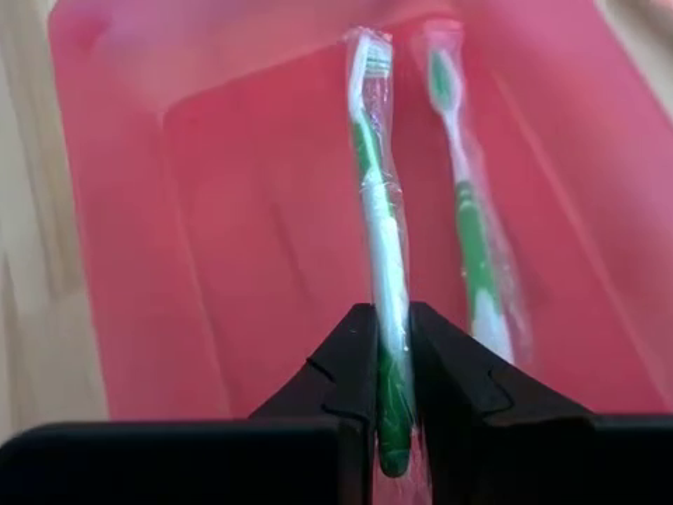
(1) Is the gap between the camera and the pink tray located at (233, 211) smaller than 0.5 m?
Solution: yes
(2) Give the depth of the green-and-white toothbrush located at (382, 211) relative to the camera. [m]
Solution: Estimated at 0.115 m.
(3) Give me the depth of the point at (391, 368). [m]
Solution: The camera is 0.091 m from the point at (391, 368).
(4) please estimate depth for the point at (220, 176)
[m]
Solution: Around 0.220 m.
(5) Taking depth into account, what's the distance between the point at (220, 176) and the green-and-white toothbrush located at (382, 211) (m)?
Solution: Around 0.127 m, point to point.
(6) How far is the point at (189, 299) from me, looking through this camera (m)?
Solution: 0.204 m from the camera.
